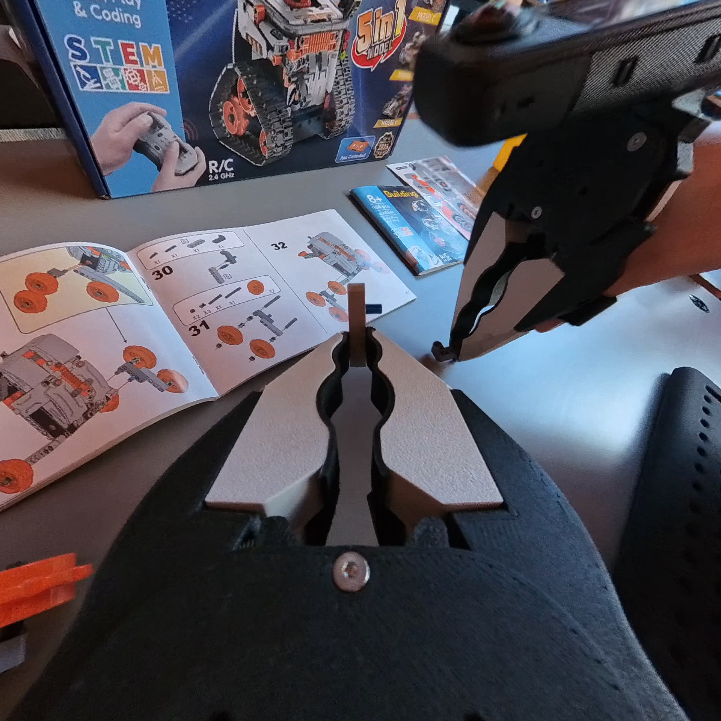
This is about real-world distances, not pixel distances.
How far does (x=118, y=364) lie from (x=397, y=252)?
244 mm

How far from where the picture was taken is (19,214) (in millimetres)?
195

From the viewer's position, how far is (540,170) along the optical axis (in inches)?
6.00

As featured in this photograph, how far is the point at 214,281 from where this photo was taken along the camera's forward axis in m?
0.207

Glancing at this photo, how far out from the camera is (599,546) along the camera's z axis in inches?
8.11

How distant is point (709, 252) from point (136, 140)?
1.100 feet

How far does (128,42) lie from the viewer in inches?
6.65

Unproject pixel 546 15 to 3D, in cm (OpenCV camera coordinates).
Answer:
(5.6, -10.3, 9.0)

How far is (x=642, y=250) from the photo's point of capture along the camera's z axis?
0.483ft

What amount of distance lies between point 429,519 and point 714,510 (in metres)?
0.314

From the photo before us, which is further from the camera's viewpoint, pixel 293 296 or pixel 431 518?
pixel 293 296

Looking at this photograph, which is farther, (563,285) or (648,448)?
(648,448)

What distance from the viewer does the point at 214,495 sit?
6.6 centimetres

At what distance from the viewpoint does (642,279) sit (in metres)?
0.156

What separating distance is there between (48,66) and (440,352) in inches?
11.03

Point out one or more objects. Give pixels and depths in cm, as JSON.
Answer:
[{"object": "beam", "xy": [356, 323], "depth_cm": 13.8}]

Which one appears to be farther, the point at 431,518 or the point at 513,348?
the point at 513,348

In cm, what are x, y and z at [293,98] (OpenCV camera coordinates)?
(-5.5, -21.6, 25.0)
